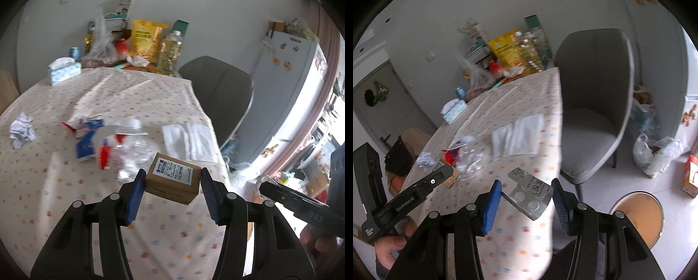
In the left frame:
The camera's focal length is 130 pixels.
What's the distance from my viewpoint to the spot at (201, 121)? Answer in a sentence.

Along the camera's viewing axis, the spot at (201, 121) is 33.7 cm out.

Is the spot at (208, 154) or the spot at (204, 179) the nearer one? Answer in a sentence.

Of the spot at (208, 154) and the spot at (204, 179), nearest the camera position is the spot at (204, 179).

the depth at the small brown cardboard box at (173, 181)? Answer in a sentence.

The distance between the camera and the small brown cardboard box at (173, 181) comes out to 10.4 cm.

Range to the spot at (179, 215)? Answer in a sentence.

In camera coordinates, the spot at (179, 215) has a depth of 15.1 cm.

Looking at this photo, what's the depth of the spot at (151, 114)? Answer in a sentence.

The image puts the spot at (151, 114) at a depth of 30.3 cm.

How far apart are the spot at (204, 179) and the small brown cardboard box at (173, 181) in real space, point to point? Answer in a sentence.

The spot at (204, 179) and the small brown cardboard box at (173, 181) are 2.6 cm apart.

